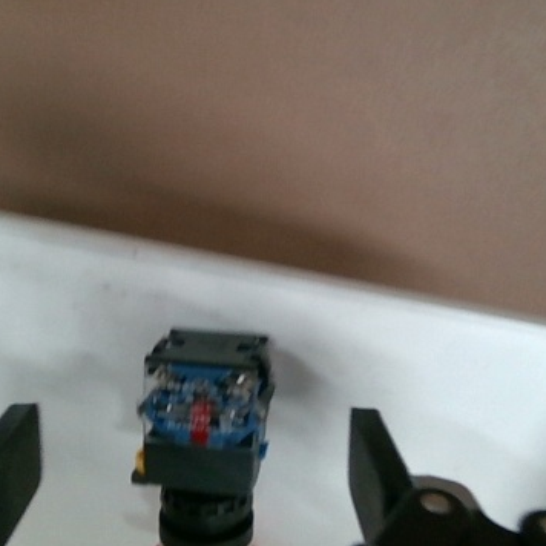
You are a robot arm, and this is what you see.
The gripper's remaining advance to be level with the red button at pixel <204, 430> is 0.8 centimeters.
